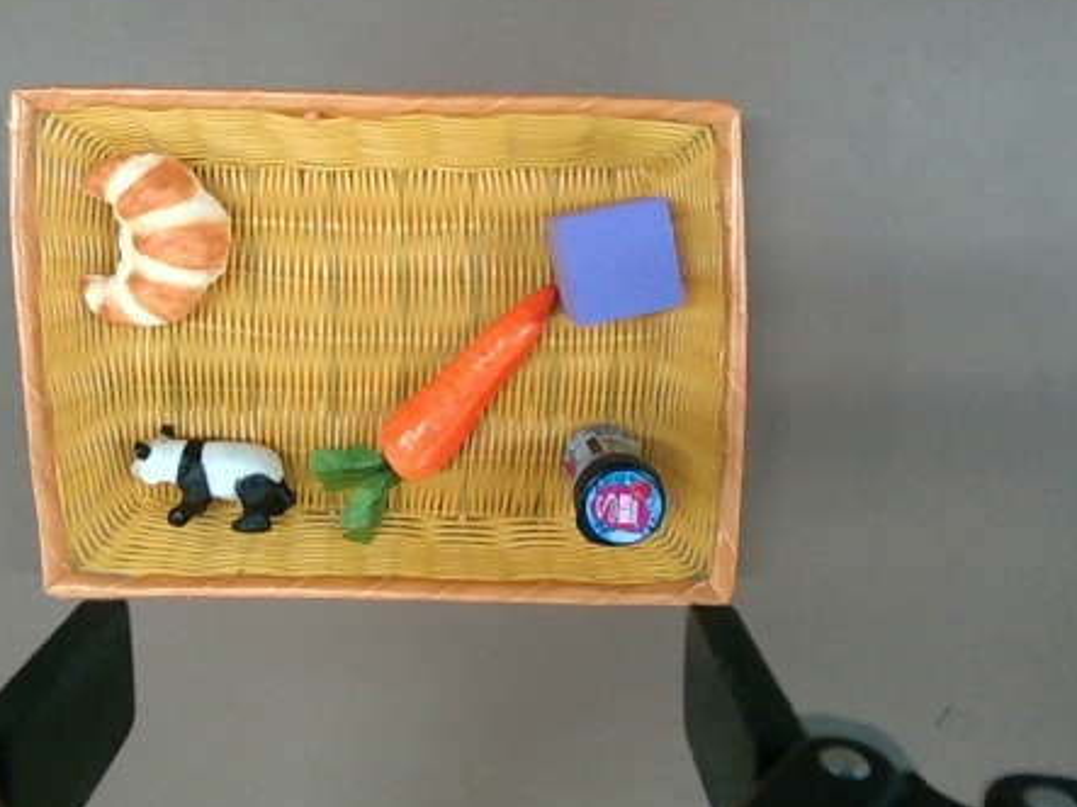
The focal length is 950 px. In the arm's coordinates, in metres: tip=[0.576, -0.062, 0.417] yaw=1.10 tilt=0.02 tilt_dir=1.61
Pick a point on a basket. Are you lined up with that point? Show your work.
Basket: at (387, 210)
Where the gripper would land: (441, 352)
Error right in the image ≈ -0.031 m
Error up in the image ≈ 0.087 m
Image right, in the arm's axes = (cos(yaw), sin(yaw)) = (cos(1.10), sin(1.10)) = (0.454, 0.891)
Image up, in the arm's axes = (-sin(yaw), cos(yaw)) = (-0.891, 0.454)
Move = error right × image right + error up × image up = -0.031 × (0.454, 0.891) + 0.087 × (-0.891, 0.454) = (-0.092, 0.012) m
New position = tip + move = (0.576, -0.062) + (-0.092, 0.012) = (0.484, -0.050) m
Distance to move = √((-0.092)² + 0.012²) = 0.093 m
Lined up (within 0.02 m)? 0.093 ≥ 0.02, so no
